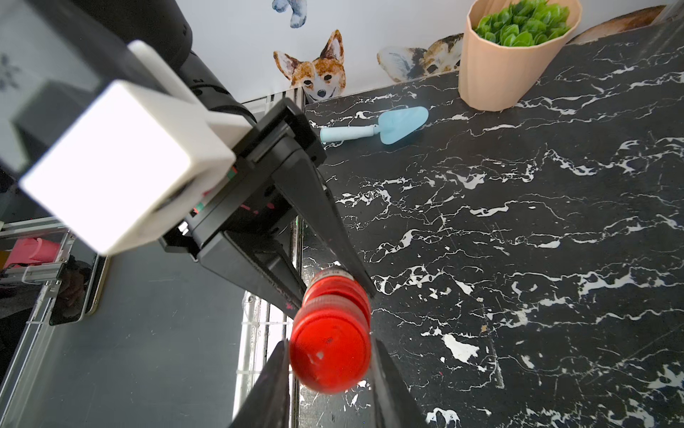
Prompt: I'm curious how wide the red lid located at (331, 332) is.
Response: Approx. 3.1 centimeters.

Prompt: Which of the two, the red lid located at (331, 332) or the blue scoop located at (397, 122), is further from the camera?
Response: The blue scoop.

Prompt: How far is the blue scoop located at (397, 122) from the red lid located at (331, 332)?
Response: Approx. 42.5 centimeters.

